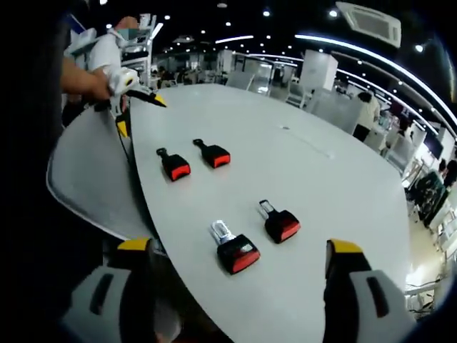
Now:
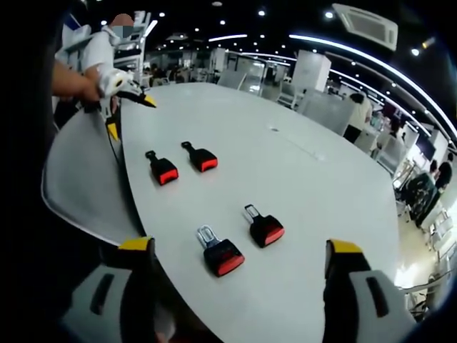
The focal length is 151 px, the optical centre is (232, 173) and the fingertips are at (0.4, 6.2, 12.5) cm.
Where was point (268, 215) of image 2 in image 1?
[284, 210]
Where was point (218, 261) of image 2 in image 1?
[232, 258]
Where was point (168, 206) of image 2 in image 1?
[180, 202]
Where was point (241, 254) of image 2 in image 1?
[257, 250]
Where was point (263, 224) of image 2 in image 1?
[279, 219]
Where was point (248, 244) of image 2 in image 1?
[264, 239]
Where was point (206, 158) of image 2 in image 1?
[219, 154]
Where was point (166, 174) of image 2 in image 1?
[178, 169]
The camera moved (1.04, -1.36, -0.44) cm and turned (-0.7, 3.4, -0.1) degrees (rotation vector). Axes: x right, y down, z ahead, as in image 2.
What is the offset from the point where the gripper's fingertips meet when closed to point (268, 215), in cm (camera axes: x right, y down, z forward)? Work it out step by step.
Same point in image 1: (284, 210)
Lens distortion: small
Without the rotation = (284, 210) rotated by (0.7, -3.4, 0.1) degrees = (274, 207)
Disparity in y = 207 - 215 = -8 px, too small to triangulate
Depth ~ 27.1 cm
Right of the camera ~ 6.8 cm
Down from the camera ~ 7.8 cm
Offset = (right, down, depth) - fingertips = (6.8, 7.8, 27.1) - (0.4, 6.2, 12.5) = (6.4, 1.6, 14.6) cm
Would the fingertips close on that exact spot? no
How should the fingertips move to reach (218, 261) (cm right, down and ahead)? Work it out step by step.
Same point in image 1: (232, 258)
Lens distortion: too large to triangulate
Depth ~ 18.8 cm
Right of the camera ~ -2.1 cm
Down from the camera ~ 12.5 cm
Offset = (right, down, depth) - fingertips = (-2.1, 12.5, 18.8) - (0.4, 6.2, 12.5) = (-2.5, 6.3, 6.3) cm
Would the fingertips close on that exact spot? no
